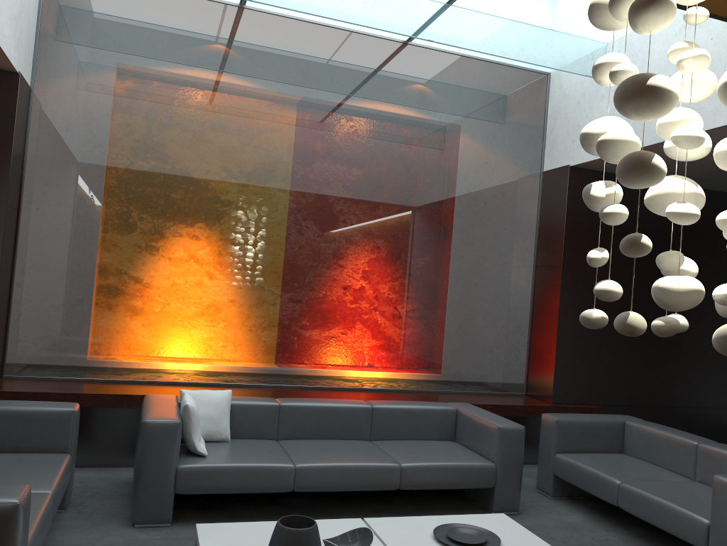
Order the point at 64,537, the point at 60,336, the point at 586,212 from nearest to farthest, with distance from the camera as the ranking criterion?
the point at 64,537, the point at 60,336, the point at 586,212

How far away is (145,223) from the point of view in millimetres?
5539

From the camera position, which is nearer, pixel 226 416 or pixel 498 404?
pixel 226 416

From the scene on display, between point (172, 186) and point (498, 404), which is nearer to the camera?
point (172, 186)

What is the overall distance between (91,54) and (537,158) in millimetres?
4481

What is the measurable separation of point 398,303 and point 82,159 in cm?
316

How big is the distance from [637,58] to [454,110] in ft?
5.80

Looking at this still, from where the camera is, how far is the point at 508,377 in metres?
6.68

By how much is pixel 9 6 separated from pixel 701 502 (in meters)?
5.72

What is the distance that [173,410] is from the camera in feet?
13.7

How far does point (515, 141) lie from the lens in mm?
6711

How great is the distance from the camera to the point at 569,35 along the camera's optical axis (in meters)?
5.84

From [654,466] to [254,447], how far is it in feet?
10.1

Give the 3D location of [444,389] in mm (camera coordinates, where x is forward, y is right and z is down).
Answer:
(6443, 832, 1195)

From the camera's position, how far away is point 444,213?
21.1 ft

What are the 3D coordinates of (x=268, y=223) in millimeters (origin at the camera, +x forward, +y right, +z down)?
(5881, -885, -461)

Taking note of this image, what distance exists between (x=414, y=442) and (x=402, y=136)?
9.86 feet

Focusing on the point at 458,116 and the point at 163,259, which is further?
the point at 458,116

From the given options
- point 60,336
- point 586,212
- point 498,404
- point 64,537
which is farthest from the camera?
point 586,212

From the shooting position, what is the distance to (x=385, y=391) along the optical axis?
622 centimetres

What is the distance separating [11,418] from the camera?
3896 mm

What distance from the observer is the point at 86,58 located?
539 cm

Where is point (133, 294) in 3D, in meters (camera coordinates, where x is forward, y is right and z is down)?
(5.50, -2.01, 0.19)
